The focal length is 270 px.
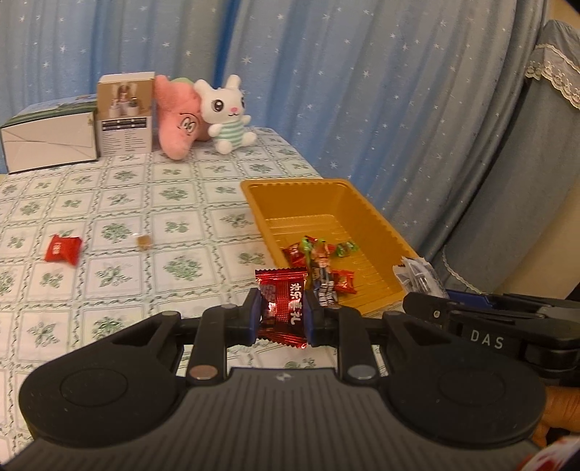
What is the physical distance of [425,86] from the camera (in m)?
0.832

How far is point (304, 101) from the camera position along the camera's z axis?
857 millimetres

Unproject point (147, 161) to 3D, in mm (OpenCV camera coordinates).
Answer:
(-301, -150, 536)

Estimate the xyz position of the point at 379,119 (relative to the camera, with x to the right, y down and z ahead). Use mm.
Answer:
(359, -411, 906)

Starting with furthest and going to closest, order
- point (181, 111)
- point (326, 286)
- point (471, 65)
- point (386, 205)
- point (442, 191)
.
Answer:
1. point (386, 205)
2. point (442, 191)
3. point (471, 65)
4. point (181, 111)
5. point (326, 286)

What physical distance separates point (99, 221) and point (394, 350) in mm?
451

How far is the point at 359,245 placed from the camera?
0.458 meters

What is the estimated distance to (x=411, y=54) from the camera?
748mm

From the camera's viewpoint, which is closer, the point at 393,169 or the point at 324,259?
the point at 324,259

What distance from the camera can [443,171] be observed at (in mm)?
1019

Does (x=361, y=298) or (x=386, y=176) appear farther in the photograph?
(x=386, y=176)

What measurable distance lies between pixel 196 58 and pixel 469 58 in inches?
40.22

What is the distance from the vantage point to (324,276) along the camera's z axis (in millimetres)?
344

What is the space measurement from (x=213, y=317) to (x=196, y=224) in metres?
0.351

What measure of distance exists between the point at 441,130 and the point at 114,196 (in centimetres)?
116.4

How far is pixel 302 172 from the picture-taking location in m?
0.625

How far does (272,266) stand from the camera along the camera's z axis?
1.269 ft
